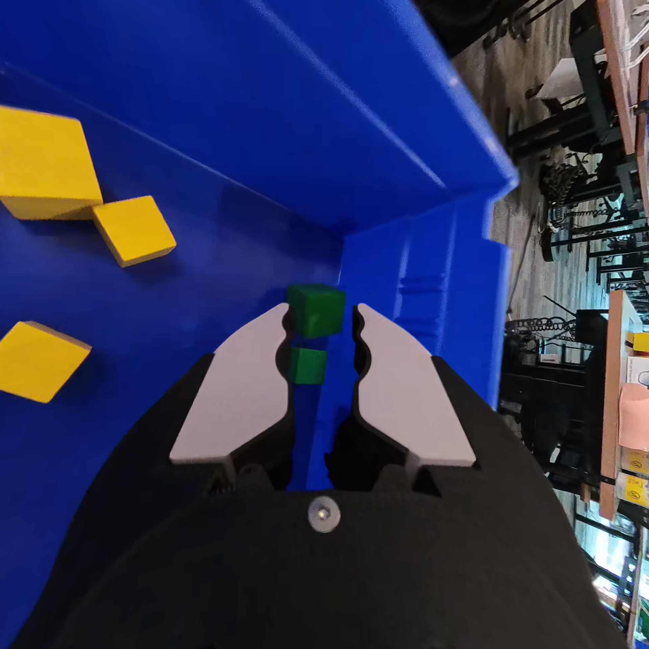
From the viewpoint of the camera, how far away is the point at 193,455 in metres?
0.06

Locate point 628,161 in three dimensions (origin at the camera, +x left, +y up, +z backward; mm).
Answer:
(-2086, 1118, -1866)

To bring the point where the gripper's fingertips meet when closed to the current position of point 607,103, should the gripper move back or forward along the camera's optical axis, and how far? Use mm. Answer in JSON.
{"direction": "forward", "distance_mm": 1361}

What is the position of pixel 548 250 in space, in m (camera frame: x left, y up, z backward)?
(-2.395, 0.792, -2.907)

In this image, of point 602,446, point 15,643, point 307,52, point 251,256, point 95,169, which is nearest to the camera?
point 15,643

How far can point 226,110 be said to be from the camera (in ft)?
0.35

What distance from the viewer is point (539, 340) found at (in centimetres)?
254.9

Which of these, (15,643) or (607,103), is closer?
(15,643)

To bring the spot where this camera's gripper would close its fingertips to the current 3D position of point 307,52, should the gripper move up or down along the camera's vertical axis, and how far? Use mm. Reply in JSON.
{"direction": "up", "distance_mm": 76}

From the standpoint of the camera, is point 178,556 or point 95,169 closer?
point 178,556

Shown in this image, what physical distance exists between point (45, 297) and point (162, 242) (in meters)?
0.05

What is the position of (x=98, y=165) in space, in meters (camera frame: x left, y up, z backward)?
(0.093, 0.065, -0.112)

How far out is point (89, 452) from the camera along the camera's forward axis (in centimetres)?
11.3

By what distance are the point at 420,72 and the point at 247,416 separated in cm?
11.7

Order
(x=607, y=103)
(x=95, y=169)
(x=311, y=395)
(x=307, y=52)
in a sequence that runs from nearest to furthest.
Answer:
1. (x=307, y=52)
2. (x=95, y=169)
3. (x=311, y=395)
4. (x=607, y=103)

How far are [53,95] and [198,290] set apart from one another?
0.283 ft

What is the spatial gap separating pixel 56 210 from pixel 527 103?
3.75 metres

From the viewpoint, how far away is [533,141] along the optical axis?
222.9cm

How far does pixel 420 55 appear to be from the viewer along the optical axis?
83mm

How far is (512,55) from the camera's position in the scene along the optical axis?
2.29 m

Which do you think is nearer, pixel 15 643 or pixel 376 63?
pixel 15 643

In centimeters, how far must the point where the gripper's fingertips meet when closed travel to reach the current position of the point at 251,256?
5.2

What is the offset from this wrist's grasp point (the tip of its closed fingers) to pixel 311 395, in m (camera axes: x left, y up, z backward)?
(0.009, -0.056, -0.039)

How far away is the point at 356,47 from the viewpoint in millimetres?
82

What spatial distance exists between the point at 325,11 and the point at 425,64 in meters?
0.03

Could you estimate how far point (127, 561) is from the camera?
4.3cm

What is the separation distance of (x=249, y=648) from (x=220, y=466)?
0.101ft
